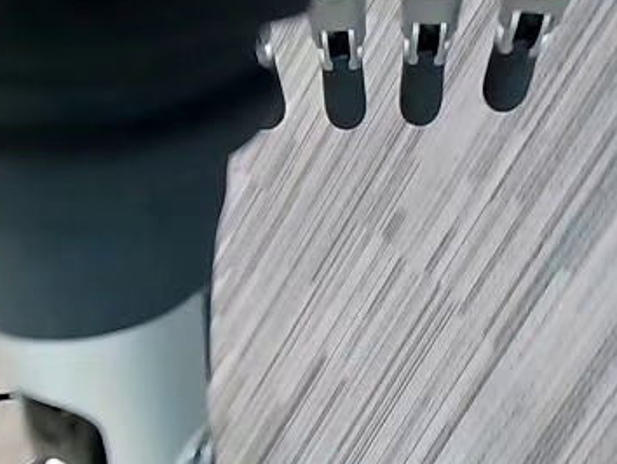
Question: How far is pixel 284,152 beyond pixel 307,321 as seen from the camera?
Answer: about 8.1 in

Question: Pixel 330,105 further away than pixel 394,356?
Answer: no

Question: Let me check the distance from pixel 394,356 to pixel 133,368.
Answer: about 30.6 in

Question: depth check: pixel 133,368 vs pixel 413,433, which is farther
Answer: pixel 413,433

